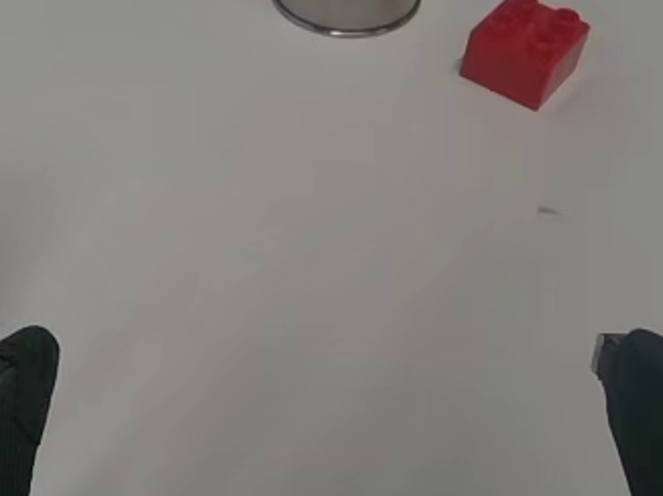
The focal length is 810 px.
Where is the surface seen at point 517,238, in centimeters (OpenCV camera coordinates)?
(5.5, -0.2, 24.5)

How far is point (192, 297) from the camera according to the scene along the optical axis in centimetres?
22.4

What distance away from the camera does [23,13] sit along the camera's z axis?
11.95 inches

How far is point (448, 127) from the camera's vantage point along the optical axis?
27.6cm

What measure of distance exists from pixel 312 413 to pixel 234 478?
0.026 meters

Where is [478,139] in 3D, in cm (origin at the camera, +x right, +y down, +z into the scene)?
(4.8, -3.6, 27.3)

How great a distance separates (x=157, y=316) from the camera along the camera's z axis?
0.721 ft

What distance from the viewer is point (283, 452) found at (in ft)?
0.639

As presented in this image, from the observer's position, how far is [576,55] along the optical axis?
0.952 ft

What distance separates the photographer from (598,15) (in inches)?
12.62

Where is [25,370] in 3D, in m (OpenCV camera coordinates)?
(-0.035, 0.014, 0.088)

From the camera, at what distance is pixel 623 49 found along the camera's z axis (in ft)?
1.008

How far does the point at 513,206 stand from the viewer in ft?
0.834
